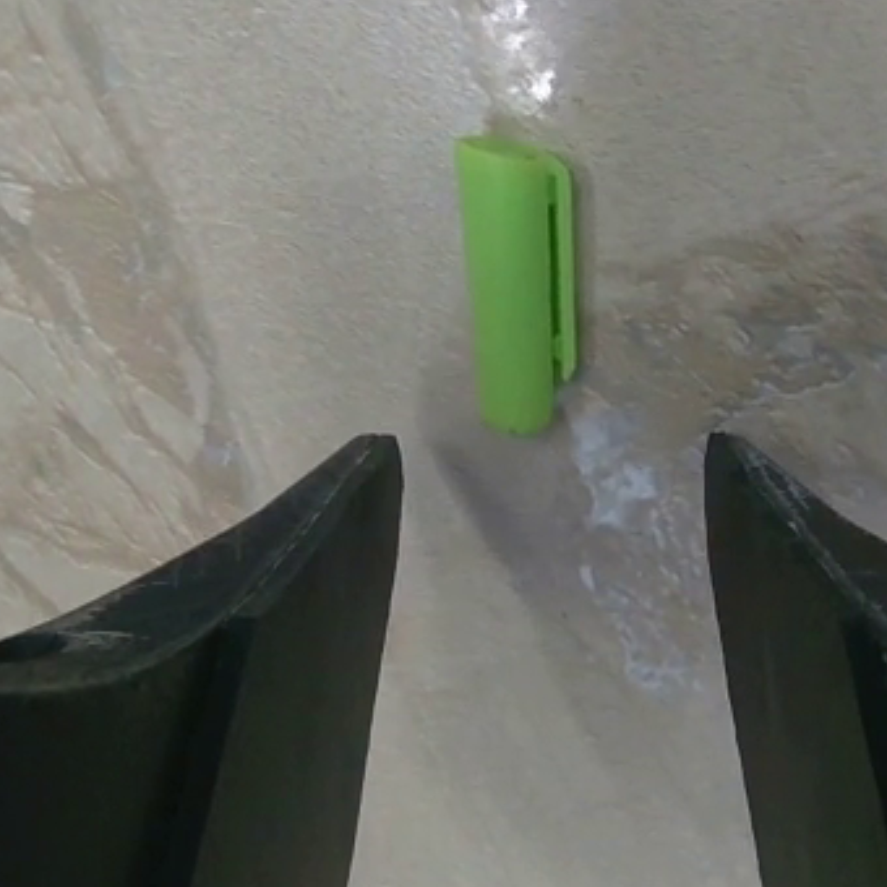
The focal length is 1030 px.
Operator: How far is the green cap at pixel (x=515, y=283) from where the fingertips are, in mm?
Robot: 27
